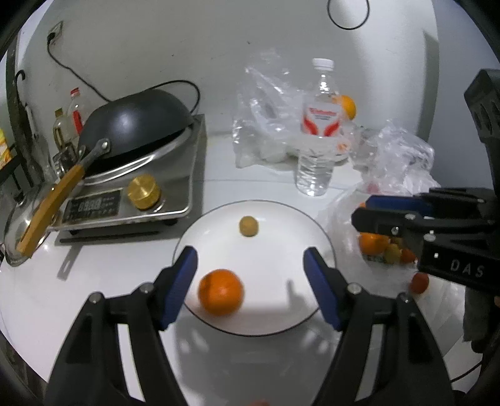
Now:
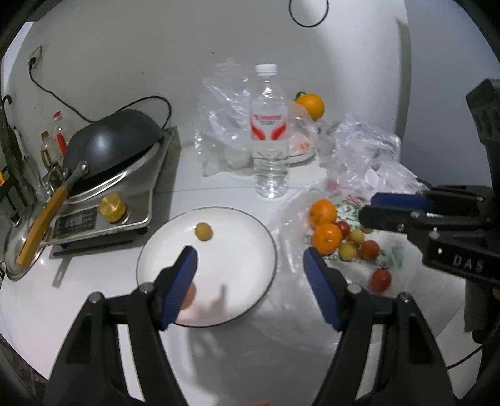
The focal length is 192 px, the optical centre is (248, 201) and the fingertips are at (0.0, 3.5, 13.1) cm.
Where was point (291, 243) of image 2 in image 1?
[345, 243]
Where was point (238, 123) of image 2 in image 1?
[279, 115]
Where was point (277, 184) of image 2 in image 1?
[319, 182]
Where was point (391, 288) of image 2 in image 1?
[426, 291]
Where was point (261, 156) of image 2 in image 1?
[310, 151]
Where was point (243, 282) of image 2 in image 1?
[296, 282]
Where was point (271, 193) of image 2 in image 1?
[311, 191]
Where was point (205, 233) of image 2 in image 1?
[252, 228]
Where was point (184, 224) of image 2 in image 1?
[226, 217]
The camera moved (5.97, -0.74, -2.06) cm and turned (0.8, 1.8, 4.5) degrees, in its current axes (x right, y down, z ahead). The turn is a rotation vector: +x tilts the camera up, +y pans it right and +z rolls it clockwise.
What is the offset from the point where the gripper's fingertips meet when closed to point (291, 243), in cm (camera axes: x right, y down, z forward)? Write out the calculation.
In image 1: (345, 243)
Lens distortion: too large to triangulate
Estimated depth ≈ 19.9 cm
Right of the camera ≈ 4.6 cm
Down from the camera ≈ 4.5 cm
Offset = (right, down, depth) − fingertips = (4.6, 4.5, 19.9) − (0.0, 3.5, 13.1) = (4.6, 1.0, 6.8) cm
Between the fingers? no
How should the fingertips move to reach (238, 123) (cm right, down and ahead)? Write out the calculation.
In image 1: (279, 115)
Lens distortion: too large to triangulate
Estimated depth ≈ 32.9 cm
Right of the camera ≈ -1.8 cm
Down from the camera ≈ -14.3 cm
Offset = (right, down, depth) − fingertips = (-1.8, -14.3, 32.9) − (0.0, 3.5, 13.1) = (-1.8, -17.8, 19.8) cm
Between the fingers? no
